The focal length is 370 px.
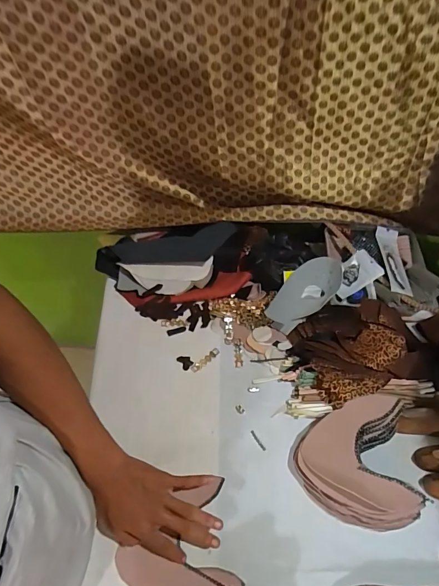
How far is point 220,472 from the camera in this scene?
0.579 meters

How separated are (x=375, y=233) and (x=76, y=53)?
627 millimetres

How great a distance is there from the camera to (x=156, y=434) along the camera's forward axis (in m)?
0.620

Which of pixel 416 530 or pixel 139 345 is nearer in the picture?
pixel 416 530

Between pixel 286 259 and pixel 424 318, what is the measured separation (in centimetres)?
30.2

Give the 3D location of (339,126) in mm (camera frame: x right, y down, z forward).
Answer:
(219, -299, 679)

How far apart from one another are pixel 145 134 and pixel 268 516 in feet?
2.271

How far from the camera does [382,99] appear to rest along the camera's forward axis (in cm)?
63.2

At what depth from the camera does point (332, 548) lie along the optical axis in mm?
521

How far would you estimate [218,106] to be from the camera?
677mm

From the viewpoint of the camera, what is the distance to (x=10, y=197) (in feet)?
2.866

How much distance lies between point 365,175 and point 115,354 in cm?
60.1

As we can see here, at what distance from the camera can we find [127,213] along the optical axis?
2.943 feet

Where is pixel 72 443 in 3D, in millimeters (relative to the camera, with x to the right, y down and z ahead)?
(-181, 189, 463)

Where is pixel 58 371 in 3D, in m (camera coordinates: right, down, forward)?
(-0.189, 0.094, 0.445)

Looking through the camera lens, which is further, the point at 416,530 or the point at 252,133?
the point at 252,133

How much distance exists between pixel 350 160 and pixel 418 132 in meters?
0.124

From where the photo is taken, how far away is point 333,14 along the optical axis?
21.07 inches

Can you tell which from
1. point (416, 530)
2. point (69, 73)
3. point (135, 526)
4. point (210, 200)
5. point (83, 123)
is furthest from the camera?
point (210, 200)

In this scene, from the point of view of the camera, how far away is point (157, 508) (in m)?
0.484

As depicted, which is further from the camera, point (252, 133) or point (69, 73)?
point (252, 133)

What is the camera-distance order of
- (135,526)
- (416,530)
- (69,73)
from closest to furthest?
(135,526) → (416,530) → (69,73)

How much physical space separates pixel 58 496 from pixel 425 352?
61.1 centimetres
